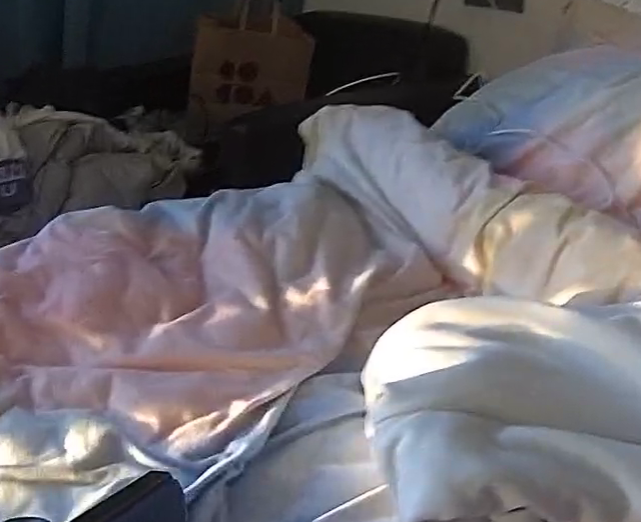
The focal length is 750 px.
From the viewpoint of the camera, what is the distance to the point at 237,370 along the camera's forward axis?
2.007ft

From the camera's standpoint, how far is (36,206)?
4.003 feet

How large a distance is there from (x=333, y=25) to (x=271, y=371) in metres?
1.438

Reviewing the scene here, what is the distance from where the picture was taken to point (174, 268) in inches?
29.07

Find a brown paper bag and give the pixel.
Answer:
(251, 61)

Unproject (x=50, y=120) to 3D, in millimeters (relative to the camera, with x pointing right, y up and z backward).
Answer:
(-496, 255, -1286)

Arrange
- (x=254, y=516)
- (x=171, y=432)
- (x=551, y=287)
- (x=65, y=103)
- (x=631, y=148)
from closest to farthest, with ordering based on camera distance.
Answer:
1. (x=254, y=516)
2. (x=171, y=432)
3. (x=551, y=287)
4. (x=631, y=148)
5. (x=65, y=103)

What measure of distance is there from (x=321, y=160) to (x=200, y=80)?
2.920ft

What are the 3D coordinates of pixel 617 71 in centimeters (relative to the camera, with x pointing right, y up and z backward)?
(39.3, 26.1, -93.1)

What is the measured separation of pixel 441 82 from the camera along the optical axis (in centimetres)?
170.7

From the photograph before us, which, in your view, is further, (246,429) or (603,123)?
(603,123)

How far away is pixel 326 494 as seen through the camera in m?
0.487

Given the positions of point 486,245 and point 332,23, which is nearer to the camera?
point 486,245

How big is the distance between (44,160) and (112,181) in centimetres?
13.5

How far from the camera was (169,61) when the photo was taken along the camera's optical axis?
190.9 centimetres

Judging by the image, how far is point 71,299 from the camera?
0.670 m

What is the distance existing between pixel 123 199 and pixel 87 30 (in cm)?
67.0

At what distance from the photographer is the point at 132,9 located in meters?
1.827
